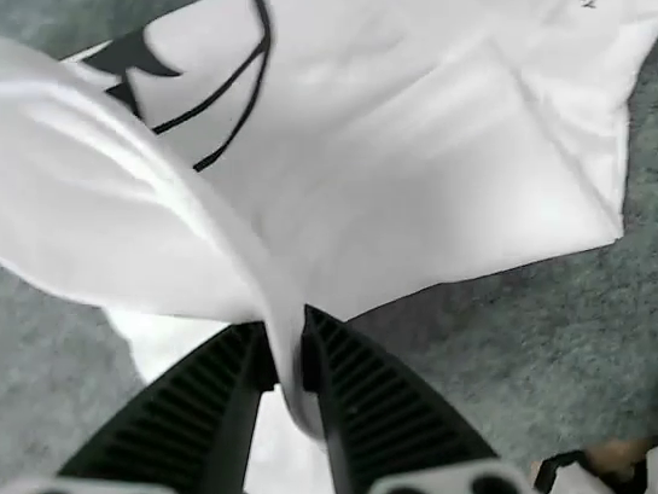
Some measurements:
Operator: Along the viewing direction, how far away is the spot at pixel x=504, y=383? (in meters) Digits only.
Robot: 0.256
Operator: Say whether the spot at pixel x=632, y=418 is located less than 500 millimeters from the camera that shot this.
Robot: Yep.
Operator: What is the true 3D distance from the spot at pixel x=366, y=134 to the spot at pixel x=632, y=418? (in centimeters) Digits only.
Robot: 18.5
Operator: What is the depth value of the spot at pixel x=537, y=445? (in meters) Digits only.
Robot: 0.269
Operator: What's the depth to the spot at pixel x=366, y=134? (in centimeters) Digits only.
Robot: 21.5
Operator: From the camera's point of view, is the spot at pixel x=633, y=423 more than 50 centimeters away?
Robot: Nope.
